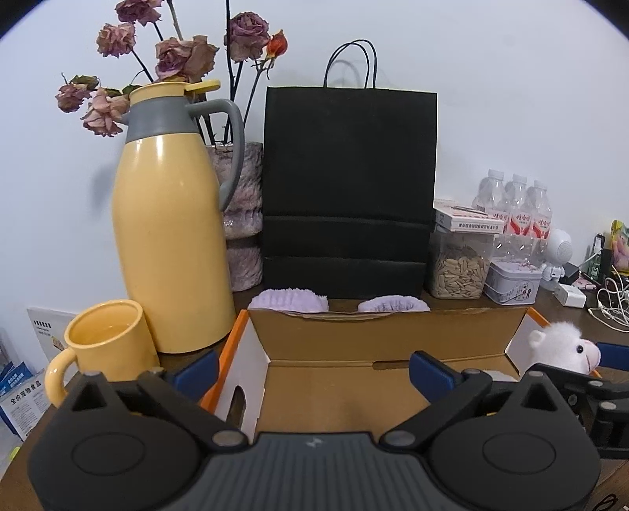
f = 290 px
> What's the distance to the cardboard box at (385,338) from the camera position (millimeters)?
Roughly 294 mm
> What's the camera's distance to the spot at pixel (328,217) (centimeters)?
Roughly 42.1 cm
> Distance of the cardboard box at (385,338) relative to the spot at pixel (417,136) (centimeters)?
Roughly 28.1 cm
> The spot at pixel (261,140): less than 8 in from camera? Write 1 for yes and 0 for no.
0
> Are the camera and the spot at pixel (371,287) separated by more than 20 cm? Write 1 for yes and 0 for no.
1
